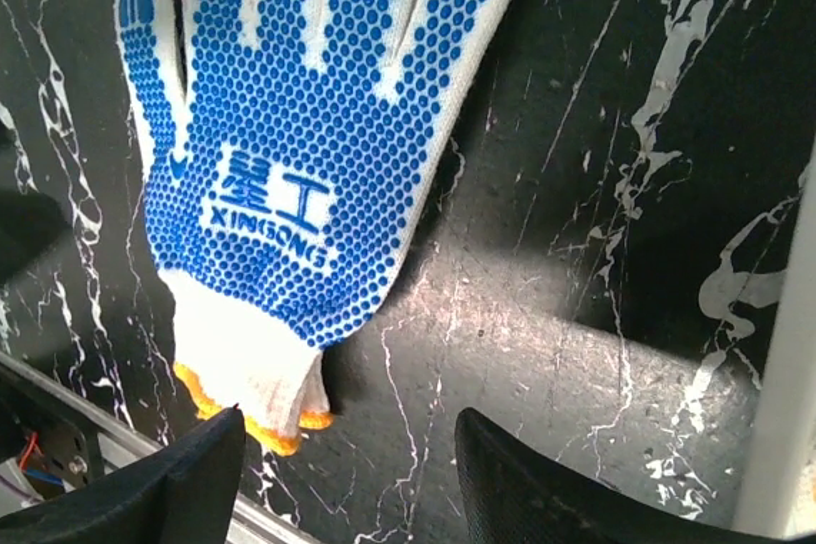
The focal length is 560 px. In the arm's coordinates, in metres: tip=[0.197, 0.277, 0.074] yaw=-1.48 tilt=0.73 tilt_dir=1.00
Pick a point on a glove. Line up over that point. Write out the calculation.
Glove: at (293, 149)
Going straight down, the gripper lands at: (453, 342)
Gap right in the image ≈ -0.054 m
Gap up in the image ≈ 0.061 m
Image right, in the arm's axes = (cos(yaw), sin(yaw)) = (cos(-1.48), sin(-1.48)) = (0.091, -0.996)
Image up, in the arm's axes = (-sin(yaw), cos(yaw)) = (0.996, 0.091)
Move = gap right × image right + gap up × image up = -0.054 × (0.091, -0.996) + 0.061 × (0.996, 0.091) = (0.056, 0.059) m
Target = tip + move = (0.197, 0.277) + (0.056, 0.059) = (0.253, 0.336) m
Length of the move = √(0.056² + 0.059²) = 0.081 m
Lined up before the move (within 0.02 m)? 0.081 ≥ 0.02, so no
